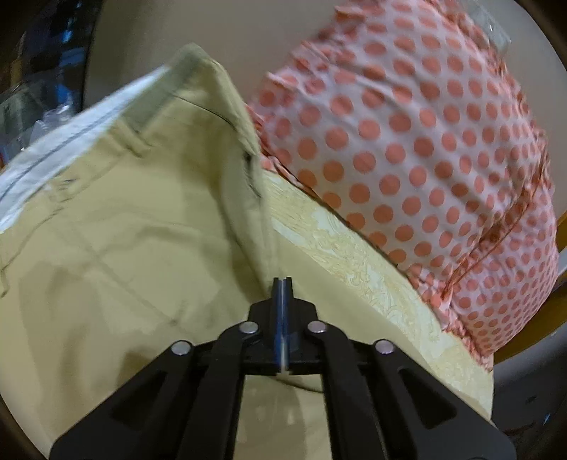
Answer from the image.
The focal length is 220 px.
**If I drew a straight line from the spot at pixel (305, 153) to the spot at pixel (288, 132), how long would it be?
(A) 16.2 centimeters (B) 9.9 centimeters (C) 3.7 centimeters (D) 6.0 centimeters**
C

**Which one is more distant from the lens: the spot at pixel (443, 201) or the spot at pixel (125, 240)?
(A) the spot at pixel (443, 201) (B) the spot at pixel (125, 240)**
A

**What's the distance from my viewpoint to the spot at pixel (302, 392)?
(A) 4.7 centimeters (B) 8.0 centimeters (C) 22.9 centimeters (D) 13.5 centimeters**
D

